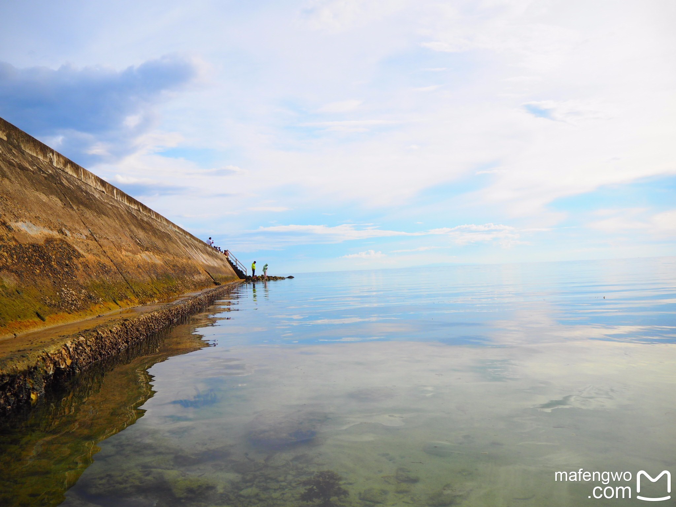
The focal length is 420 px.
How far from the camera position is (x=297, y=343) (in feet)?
23.9

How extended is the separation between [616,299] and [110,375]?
14638mm

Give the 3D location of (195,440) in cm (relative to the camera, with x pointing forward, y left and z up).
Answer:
(315, 107, -141)

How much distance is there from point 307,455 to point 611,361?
4481mm

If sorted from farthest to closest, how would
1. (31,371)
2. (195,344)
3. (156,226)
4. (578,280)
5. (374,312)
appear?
(578,280), (156,226), (374,312), (195,344), (31,371)

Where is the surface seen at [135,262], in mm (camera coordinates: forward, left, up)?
(10930, 5287, -245)

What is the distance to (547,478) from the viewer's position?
2.56m

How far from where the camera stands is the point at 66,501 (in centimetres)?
231

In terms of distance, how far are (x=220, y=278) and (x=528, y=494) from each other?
2641cm

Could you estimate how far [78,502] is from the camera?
7.55 feet

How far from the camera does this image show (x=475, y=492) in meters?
2.39

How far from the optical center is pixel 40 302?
5660mm

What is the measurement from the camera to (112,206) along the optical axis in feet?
44.1

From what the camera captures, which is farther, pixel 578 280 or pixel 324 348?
pixel 578 280

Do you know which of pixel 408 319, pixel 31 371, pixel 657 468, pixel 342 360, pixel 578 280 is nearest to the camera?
pixel 657 468

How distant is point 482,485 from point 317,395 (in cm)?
208

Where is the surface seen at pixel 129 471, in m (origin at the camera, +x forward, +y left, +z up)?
(2.65, 1.32, -1.38)

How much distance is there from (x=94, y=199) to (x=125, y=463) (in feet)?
35.7

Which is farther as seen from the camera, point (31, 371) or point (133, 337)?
point (133, 337)

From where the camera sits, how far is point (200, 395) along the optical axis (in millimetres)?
4285

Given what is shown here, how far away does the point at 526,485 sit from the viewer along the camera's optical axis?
2.47m

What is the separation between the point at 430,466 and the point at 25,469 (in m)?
2.58

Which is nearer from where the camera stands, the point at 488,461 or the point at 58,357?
the point at 488,461
